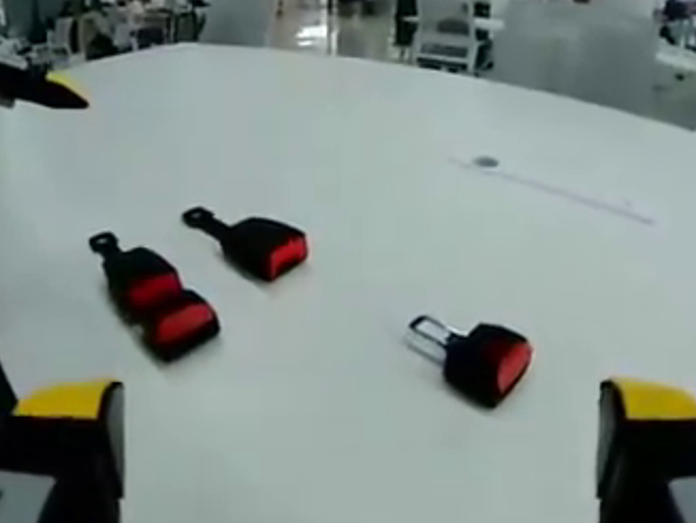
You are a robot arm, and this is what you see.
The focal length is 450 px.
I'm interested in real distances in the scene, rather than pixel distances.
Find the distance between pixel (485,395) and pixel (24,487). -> approximately 25.9 centimeters
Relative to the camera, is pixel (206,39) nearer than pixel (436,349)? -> no
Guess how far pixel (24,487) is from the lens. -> approximately 6.2 centimeters
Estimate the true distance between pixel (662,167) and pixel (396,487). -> approximately 72.9 centimeters
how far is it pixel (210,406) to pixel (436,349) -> approximately 16.2 centimeters
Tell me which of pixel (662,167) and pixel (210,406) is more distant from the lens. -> pixel (662,167)
